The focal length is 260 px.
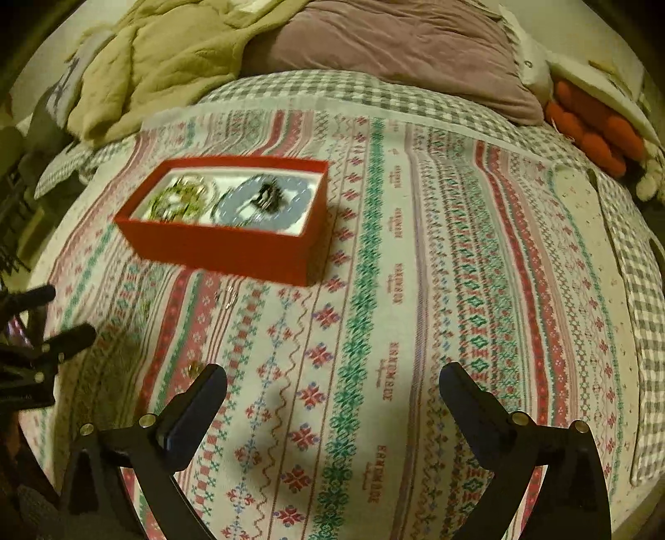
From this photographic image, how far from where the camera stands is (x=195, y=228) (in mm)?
154

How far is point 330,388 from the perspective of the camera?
0.16m

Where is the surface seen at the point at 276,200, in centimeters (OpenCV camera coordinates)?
(-4.4, -7.1, 18.5)

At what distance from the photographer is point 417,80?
422mm

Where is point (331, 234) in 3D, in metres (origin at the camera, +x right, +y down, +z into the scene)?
(-0.002, -0.053, 0.227)

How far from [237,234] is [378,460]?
0.17m

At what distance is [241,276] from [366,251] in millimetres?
106

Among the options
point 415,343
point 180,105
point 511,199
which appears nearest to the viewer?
point 415,343

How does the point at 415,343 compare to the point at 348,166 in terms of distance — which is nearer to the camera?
the point at 415,343

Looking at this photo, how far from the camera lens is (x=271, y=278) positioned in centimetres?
19.3

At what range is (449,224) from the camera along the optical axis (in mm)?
232

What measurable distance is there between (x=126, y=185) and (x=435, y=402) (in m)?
0.49

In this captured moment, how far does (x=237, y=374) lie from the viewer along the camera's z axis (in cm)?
16.1

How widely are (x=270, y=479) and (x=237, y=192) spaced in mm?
214

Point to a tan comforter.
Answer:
(166,54)

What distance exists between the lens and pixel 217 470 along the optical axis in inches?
4.79

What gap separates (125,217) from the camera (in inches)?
6.67

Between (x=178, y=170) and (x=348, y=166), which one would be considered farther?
(x=348, y=166)
